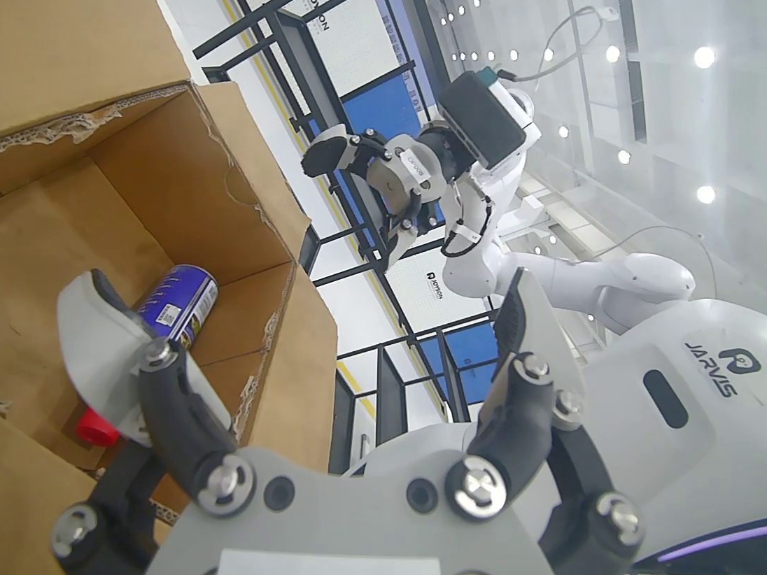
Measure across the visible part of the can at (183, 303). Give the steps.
True size ≈ 5.9 cm
Edge pixels: (155, 289), (206, 315)
Apparent size = sqrt((206 - 155)^2 + (315 - 289)^2) = 57 px
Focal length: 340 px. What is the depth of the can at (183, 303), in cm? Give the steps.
Distance = focal length * true size / apparent size = 340 * 5.9 / 57 = 35.2 cm
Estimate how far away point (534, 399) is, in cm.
7.4
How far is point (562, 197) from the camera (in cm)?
536.3
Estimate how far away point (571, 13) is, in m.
4.032
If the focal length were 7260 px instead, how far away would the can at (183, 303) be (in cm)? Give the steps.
Distance = focal length * true size / apparent size = 7260 * 5.9 / 57 = 751.5 cm
